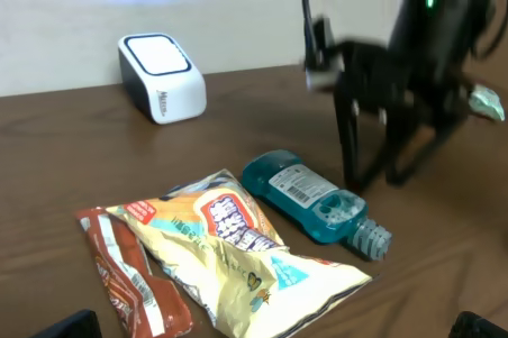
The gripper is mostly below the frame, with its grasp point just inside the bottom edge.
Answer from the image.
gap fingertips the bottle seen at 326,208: 27.7cm
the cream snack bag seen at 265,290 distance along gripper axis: 12.2cm
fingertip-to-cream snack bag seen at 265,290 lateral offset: left 0.4cm
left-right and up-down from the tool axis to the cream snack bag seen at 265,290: left 0.4cm, then down 8.7cm
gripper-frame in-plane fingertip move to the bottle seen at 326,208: right 5.4cm, then down 9.3cm
